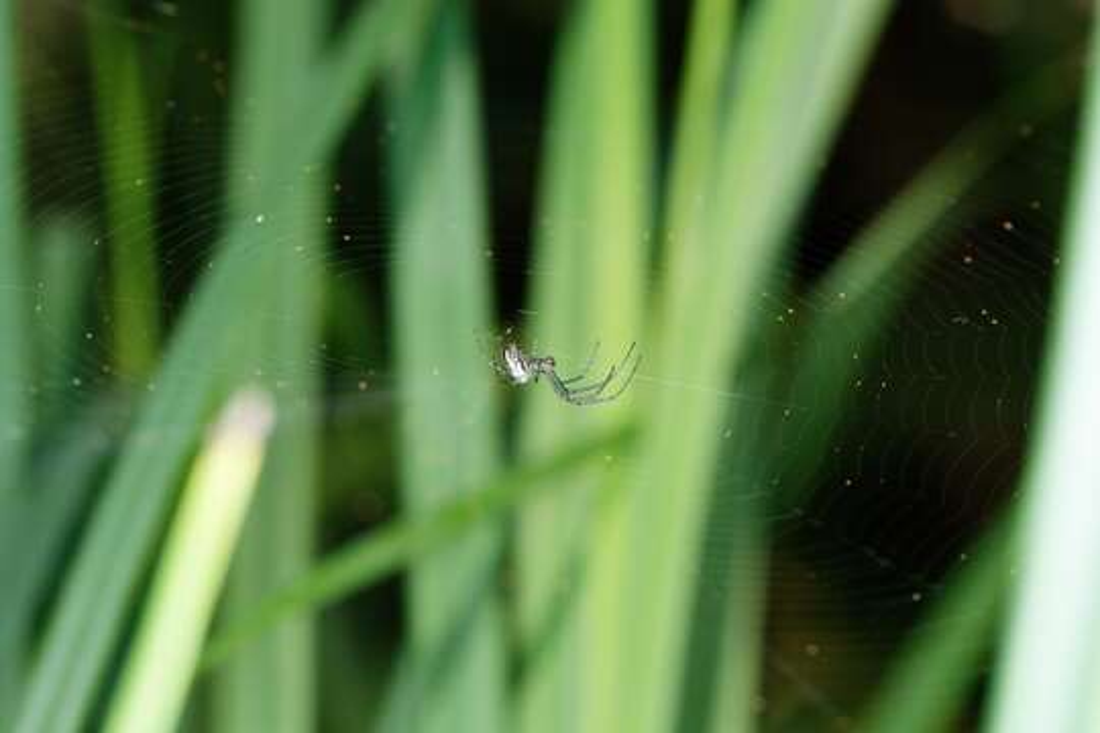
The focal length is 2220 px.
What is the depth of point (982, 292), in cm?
32.5
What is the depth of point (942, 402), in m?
0.333
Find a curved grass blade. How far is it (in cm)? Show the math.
Pixel: (412, 542)
Opposite edges: (204, 656), (632, 428)
Apparent size = sqrt((632 - 204)^2 + (656 - 428)^2) = 485 px
True size ≈ 5.1 cm
Depth = focal length * true size / apparent size = 2220 * 5.1 / 485 = 23.3 cm
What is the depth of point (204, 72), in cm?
33.1
